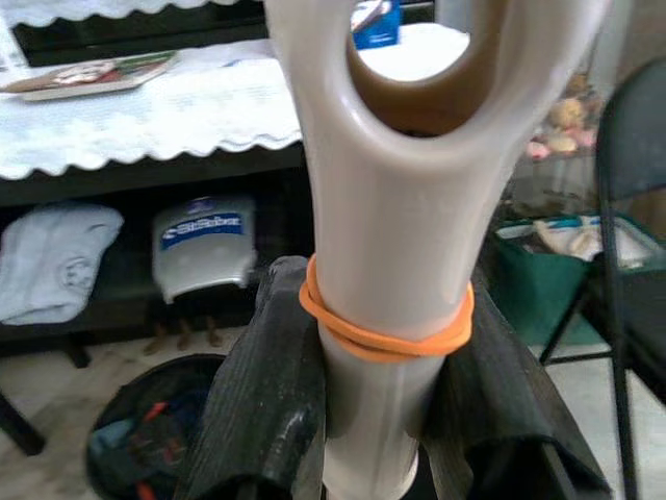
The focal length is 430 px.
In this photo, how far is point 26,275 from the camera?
662 mm

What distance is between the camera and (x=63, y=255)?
0.680 metres

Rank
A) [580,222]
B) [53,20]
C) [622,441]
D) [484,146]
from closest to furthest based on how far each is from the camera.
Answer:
1. [484,146]
2. [622,441]
3. [53,20]
4. [580,222]

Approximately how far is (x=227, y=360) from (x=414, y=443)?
3.8 centimetres

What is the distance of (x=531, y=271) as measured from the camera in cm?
91.0

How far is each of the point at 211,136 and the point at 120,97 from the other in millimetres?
131

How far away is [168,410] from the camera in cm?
69.1

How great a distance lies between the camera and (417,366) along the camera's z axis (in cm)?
6.1

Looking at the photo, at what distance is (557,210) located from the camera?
1113 mm

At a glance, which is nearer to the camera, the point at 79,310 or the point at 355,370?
the point at 355,370

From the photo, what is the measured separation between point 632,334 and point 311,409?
2.248 feet

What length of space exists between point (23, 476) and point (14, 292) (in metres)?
0.479

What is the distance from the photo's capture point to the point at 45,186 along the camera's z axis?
635 mm

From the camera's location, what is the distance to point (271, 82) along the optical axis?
1.897 feet

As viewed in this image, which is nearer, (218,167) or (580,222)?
(218,167)

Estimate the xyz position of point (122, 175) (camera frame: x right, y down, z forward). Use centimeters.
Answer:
(-32.1, -10.9, 63.2)

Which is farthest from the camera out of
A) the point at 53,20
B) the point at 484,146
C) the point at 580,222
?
the point at 580,222

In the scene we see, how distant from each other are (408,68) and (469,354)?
0.590m

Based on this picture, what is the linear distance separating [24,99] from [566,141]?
105.9 centimetres

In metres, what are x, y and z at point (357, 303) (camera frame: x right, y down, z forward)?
(0.003, 0.007, 0.057)

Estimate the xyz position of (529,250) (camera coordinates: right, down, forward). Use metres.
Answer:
(0.432, 0.005, 0.949)

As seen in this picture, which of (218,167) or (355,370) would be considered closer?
(355,370)

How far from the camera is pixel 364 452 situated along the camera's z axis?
0.251 ft
